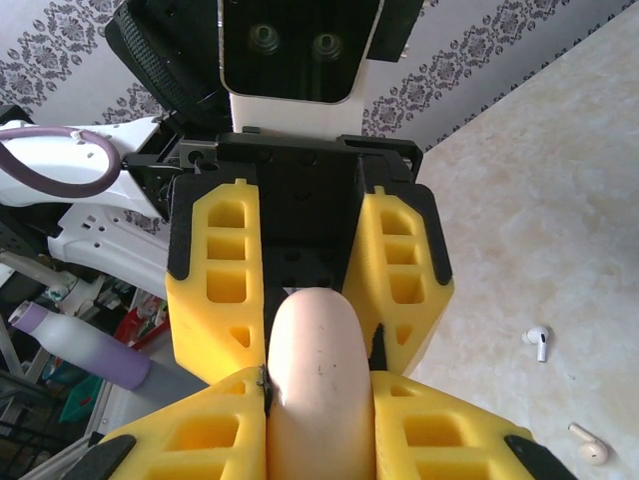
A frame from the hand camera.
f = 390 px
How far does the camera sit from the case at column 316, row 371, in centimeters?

~7.7cm.

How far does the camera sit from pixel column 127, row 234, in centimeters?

~41.3cm.

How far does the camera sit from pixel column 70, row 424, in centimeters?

~266.0cm.

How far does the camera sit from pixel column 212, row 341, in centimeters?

~9.7cm.

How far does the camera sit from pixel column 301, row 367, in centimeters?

~7.8cm.

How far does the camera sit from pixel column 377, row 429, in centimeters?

~6.8cm.

